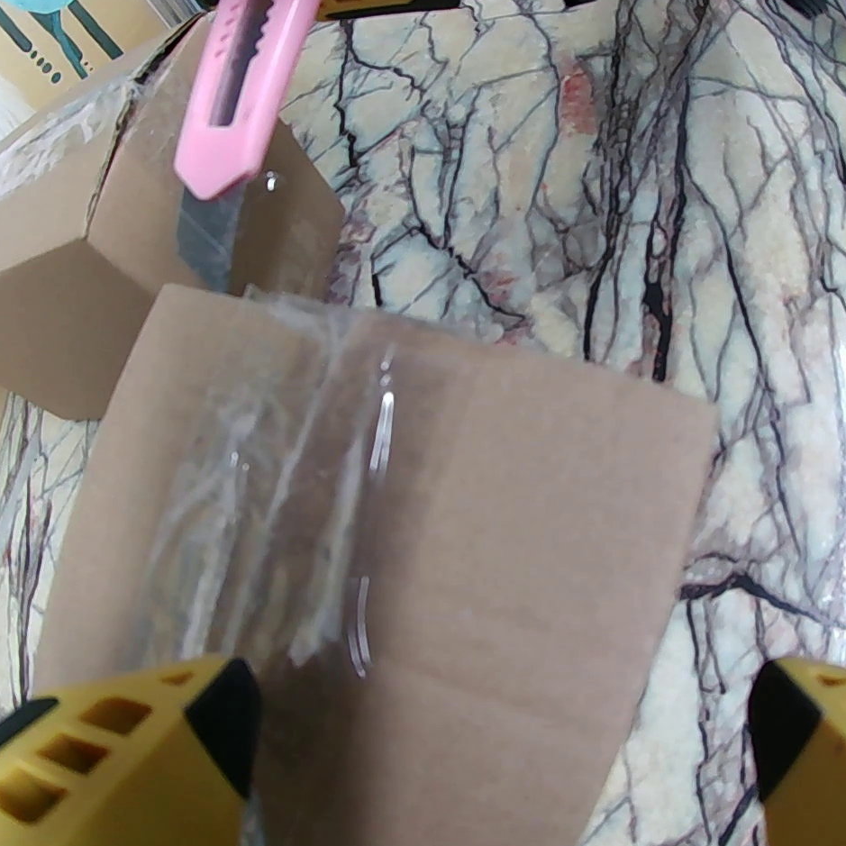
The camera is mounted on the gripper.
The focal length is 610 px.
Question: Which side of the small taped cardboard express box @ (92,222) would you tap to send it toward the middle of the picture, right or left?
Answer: left

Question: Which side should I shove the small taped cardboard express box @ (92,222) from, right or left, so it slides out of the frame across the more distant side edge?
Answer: left

